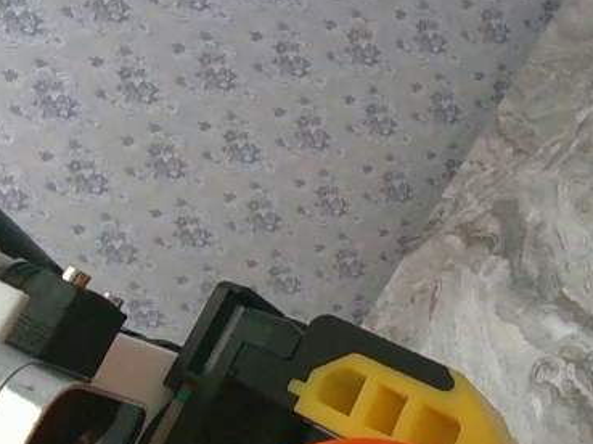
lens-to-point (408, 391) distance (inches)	5.7
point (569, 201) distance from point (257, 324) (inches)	17.6
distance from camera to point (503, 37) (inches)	31.1
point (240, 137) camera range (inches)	29.6
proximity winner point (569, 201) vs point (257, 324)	point (257, 324)
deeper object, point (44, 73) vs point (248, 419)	point (44, 73)
